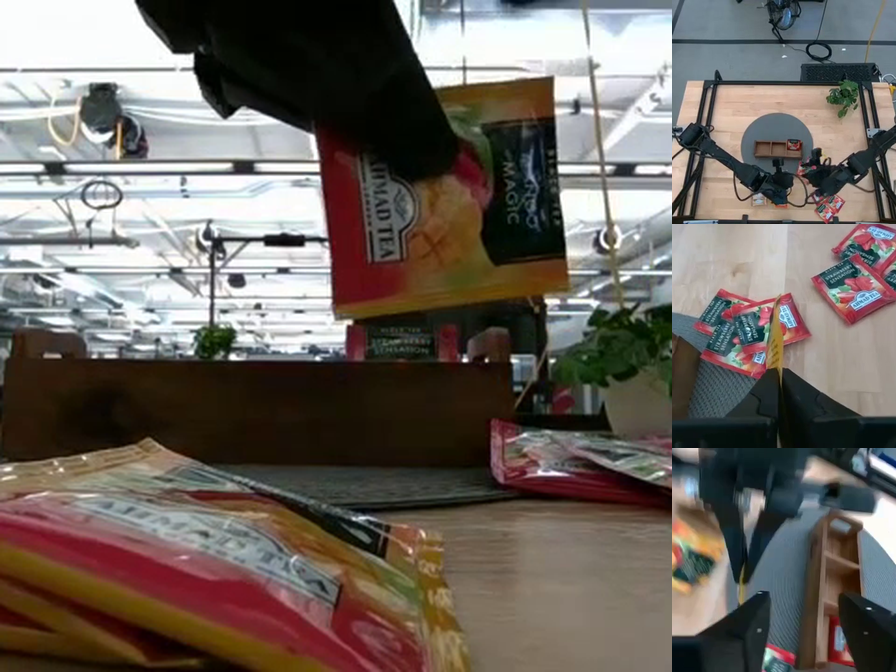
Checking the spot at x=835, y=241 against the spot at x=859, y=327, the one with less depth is the spot at x=859, y=327.
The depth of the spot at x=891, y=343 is 0.212 m.
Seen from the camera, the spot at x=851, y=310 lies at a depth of 0.229 m.
